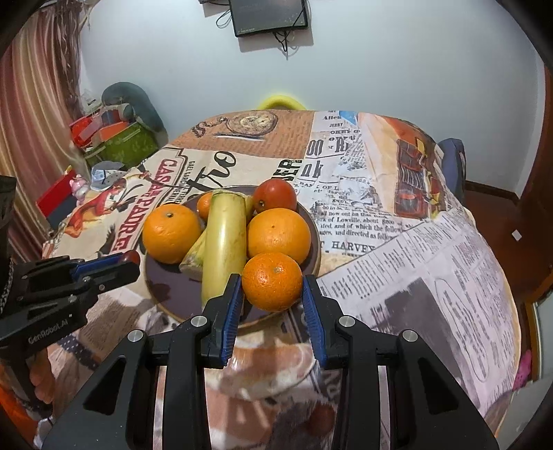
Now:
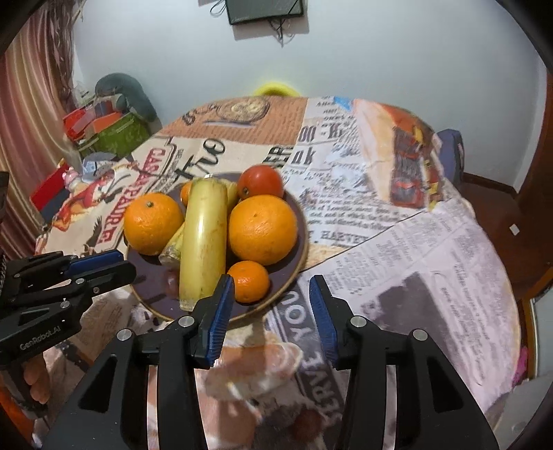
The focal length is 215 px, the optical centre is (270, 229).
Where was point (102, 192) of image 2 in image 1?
[114, 201]
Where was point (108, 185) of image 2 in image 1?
[120, 193]
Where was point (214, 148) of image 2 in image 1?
[225, 160]
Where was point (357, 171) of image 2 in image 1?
[363, 184]
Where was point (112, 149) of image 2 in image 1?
[119, 158]
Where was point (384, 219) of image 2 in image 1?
[390, 229]
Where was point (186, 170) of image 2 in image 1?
[198, 182]
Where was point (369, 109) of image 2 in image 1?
[373, 122]
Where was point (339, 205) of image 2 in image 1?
[347, 217]
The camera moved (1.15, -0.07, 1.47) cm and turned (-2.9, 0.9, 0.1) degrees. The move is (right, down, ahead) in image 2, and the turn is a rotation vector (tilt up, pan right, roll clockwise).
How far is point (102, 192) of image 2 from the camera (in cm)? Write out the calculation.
Same point in image 1: (114, 201)
Lens distortion: too large to triangulate
Depth ≈ 31.0 cm
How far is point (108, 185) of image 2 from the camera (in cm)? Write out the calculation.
Same point in image 1: (120, 193)
Lens distortion: too large to triangulate
Depth ≈ 31.9 cm
